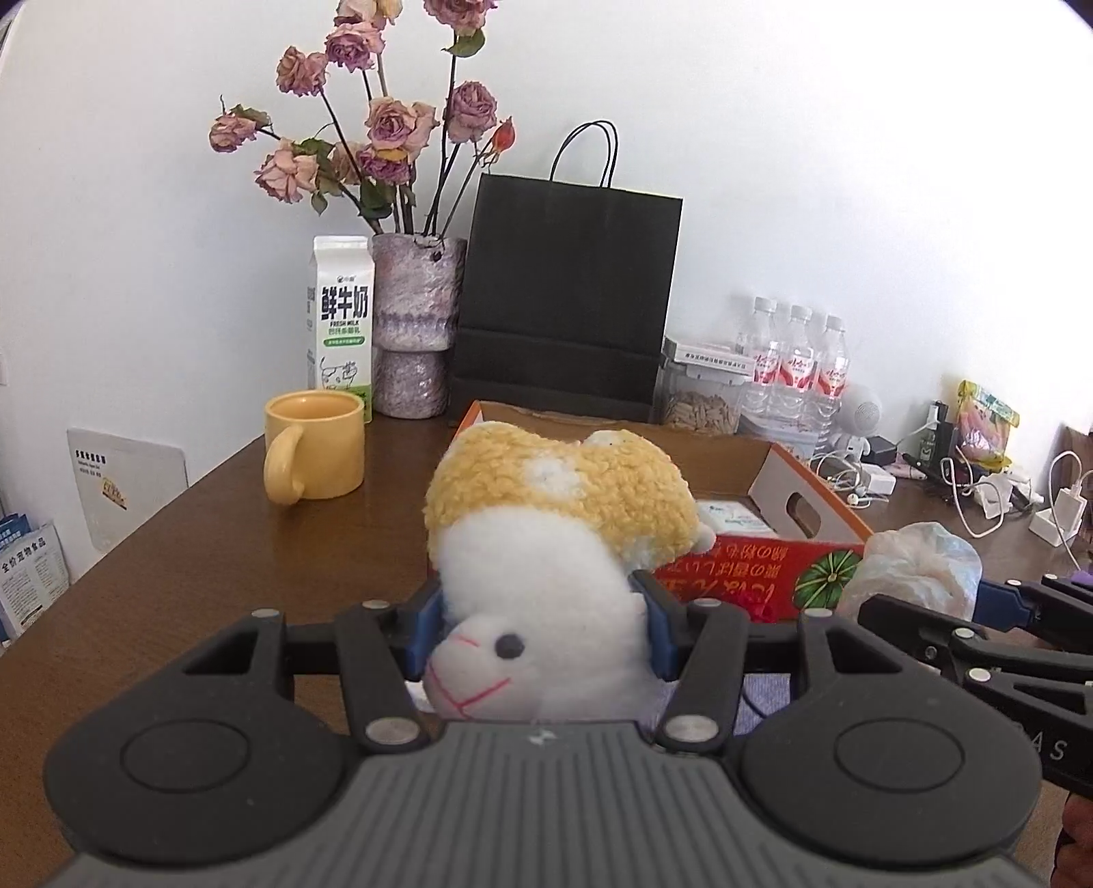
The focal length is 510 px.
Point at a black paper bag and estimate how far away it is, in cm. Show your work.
Location: (567, 279)
Opposite edges: (464, 273), (667, 300)
Size in pixels = √((667 − 464)² + (300 − 273)²) = 205 px
Actual size ≈ 25.0 cm
Distance from the camera = focal length × actual size ÷ size in pixels = 510 × 25.0 ÷ 205 = 62.2 cm
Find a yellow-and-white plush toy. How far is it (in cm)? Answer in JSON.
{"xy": [540, 529], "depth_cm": 13.5}
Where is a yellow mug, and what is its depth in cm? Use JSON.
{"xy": [313, 429], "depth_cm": 39.8}
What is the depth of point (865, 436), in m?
0.707
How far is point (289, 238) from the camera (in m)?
0.675
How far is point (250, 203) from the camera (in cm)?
65.2
